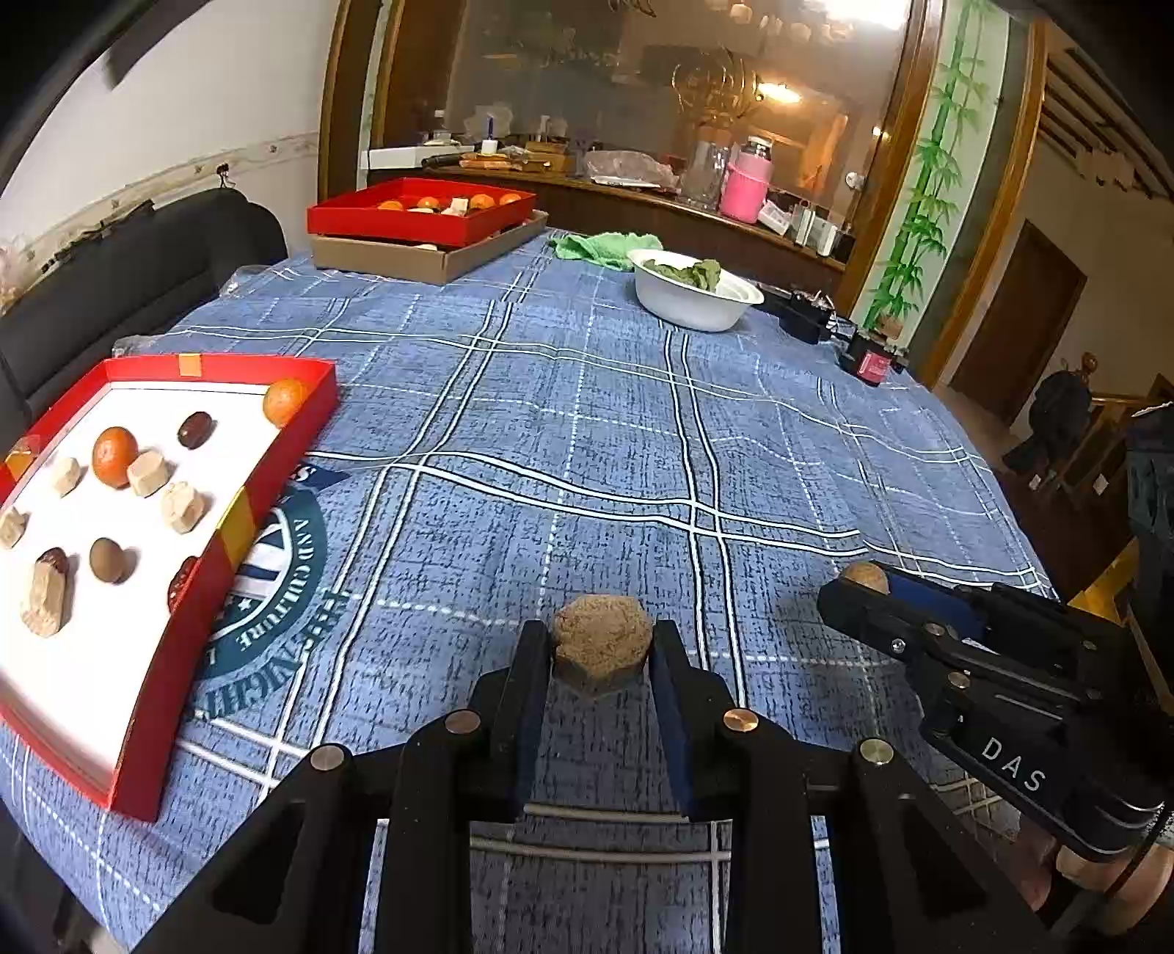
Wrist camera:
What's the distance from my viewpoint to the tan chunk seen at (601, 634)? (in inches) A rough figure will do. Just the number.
5

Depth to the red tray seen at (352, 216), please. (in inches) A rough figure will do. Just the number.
15

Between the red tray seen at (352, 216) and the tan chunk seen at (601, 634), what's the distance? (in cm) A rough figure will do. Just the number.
55

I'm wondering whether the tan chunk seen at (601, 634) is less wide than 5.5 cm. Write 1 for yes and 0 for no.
1

